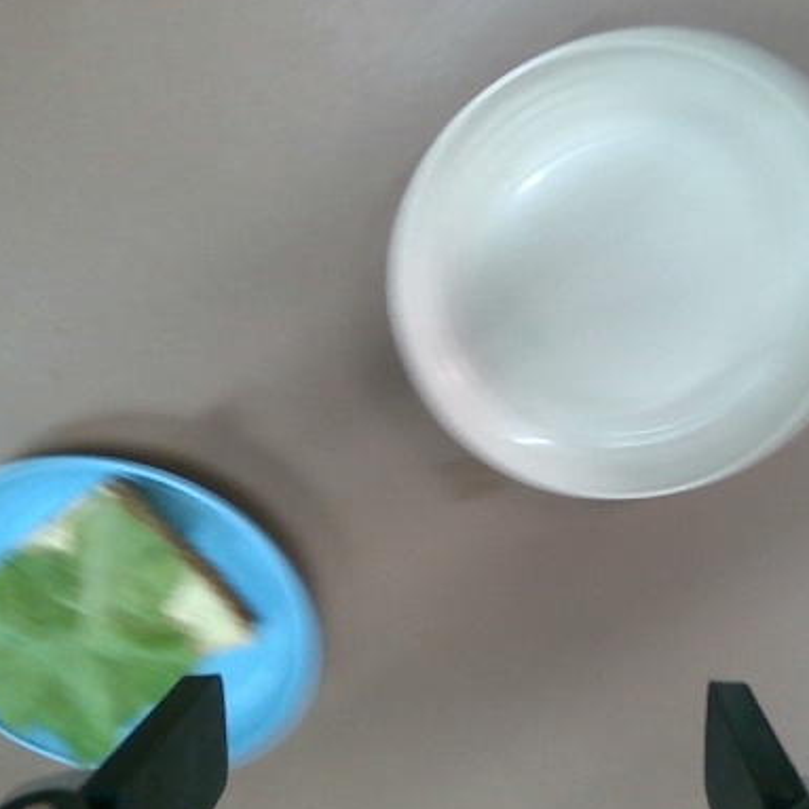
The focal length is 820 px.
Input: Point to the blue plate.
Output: x=269, y=630
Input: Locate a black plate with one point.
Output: No black plate in this image
